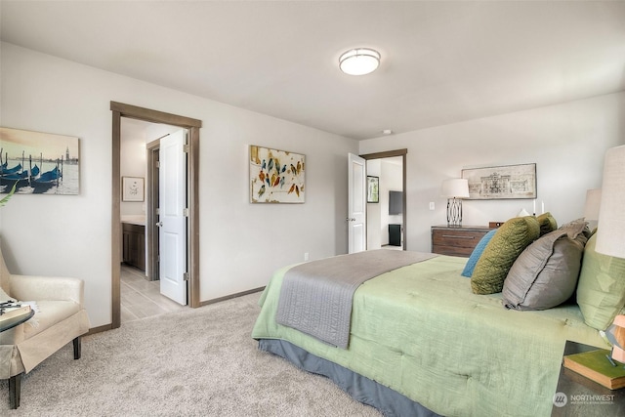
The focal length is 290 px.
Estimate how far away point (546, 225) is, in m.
1.806
